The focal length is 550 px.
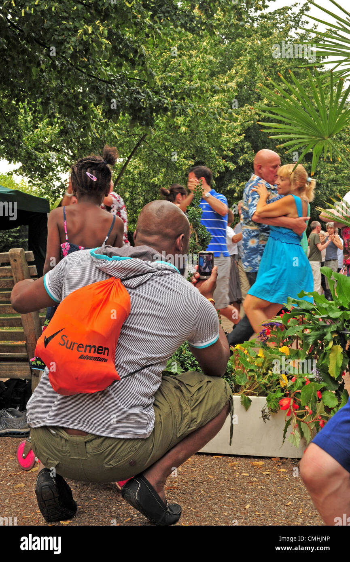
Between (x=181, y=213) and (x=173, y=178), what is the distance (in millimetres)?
20700

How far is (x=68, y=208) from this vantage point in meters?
3.69

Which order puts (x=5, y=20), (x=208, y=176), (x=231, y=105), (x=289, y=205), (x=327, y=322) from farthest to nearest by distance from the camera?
(x=231, y=105)
(x=5, y=20)
(x=208, y=176)
(x=289, y=205)
(x=327, y=322)

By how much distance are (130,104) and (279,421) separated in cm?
786

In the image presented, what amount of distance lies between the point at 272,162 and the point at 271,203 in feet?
1.71

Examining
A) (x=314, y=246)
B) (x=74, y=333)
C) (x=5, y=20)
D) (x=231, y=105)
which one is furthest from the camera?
(x=231, y=105)

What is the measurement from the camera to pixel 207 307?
2412 millimetres

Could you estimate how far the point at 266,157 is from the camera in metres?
5.10

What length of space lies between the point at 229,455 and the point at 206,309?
1.62 m

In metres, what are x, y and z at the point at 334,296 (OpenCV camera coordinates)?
(0.92, 0.09, 3.18)

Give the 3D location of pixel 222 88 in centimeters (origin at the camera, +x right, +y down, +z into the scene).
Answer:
(151, -614, 1747)

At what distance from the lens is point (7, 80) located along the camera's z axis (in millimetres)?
9750

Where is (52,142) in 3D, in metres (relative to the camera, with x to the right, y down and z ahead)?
(-4.05, -4.57, 18.16)

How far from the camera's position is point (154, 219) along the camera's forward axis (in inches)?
96.5

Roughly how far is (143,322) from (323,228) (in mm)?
32085

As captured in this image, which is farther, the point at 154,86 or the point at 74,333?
the point at 154,86

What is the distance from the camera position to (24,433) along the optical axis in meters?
3.97

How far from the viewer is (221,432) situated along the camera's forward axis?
362 cm

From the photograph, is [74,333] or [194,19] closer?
[74,333]

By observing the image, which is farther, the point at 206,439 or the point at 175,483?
the point at 175,483

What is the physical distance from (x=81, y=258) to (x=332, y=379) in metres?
1.64

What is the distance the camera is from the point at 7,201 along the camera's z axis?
1126cm

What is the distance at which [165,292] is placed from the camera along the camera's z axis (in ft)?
7.59
